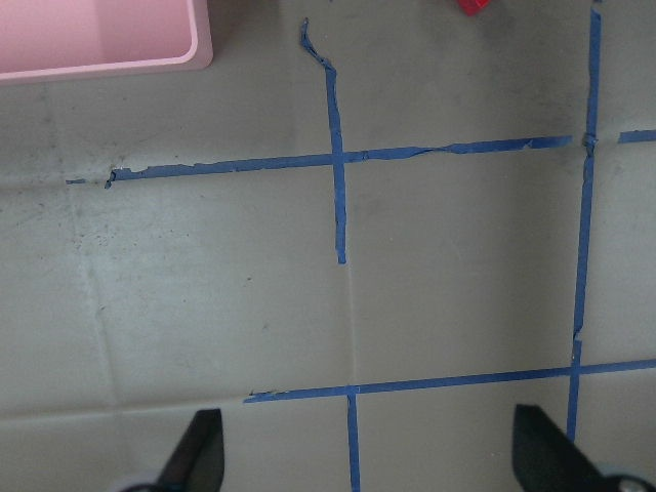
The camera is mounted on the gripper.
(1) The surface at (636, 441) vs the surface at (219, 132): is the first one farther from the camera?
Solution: Yes.
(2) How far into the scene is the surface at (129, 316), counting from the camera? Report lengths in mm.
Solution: 473
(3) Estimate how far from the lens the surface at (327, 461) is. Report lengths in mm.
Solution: 522
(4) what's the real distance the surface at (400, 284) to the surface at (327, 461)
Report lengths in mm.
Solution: 216
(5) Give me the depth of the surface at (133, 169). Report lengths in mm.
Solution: 439
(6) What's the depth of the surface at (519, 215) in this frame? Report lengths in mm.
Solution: 464
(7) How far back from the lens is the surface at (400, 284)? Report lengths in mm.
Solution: 476
